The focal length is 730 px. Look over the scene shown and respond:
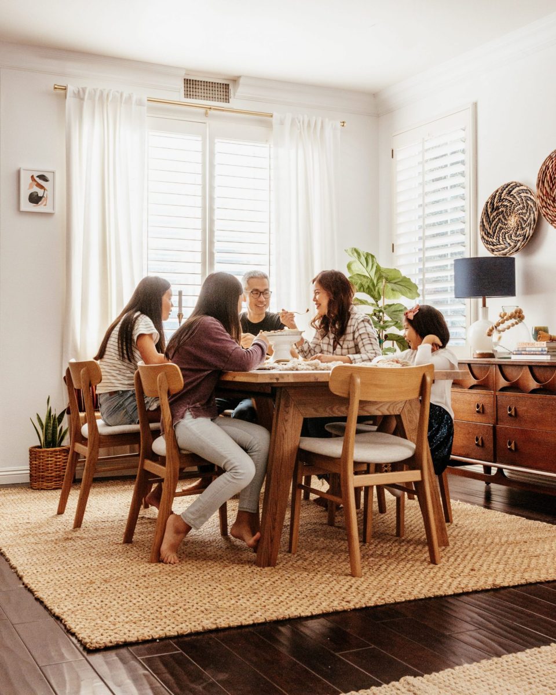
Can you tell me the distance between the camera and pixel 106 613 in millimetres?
2332

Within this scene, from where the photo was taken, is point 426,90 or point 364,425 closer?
point 364,425

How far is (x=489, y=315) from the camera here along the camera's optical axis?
4.91 m

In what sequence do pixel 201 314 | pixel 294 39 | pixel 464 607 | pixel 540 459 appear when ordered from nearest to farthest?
pixel 464 607, pixel 201 314, pixel 540 459, pixel 294 39

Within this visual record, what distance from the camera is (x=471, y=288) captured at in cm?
450

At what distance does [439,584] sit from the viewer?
2643 mm

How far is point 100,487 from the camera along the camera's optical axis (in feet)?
15.4

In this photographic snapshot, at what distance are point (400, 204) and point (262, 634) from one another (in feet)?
14.0

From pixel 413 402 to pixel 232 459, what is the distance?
0.85m

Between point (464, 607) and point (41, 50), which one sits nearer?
point (464, 607)

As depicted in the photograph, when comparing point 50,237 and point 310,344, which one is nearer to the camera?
point 310,344

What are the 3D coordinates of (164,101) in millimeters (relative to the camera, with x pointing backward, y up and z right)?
(-5285, 1771, -816)

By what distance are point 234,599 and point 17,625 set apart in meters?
0.69

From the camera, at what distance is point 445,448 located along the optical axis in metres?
3.38

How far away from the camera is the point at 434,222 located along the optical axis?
546 centimetres

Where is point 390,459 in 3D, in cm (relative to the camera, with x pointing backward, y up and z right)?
(-279, -43, 43)

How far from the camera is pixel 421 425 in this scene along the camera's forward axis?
2896 millimetres

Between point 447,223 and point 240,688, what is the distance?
412 centimetres

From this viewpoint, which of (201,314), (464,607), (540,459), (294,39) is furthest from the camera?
(294,39)

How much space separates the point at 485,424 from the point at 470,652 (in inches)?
95.8

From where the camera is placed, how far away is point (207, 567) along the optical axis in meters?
2.83

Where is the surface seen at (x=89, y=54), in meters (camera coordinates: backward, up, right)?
(-5.06, 2.02, -1.30)

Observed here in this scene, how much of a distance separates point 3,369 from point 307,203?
2535 mm
